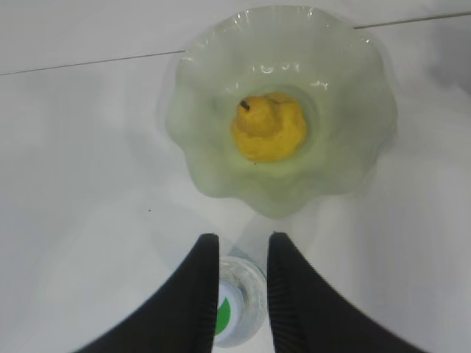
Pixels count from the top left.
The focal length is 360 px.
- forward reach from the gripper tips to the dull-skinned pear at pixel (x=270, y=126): 0.213 meters
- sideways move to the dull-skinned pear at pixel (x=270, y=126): 0.027 meters to the right
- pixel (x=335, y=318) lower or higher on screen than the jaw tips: lower
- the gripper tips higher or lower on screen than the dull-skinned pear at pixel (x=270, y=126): lower
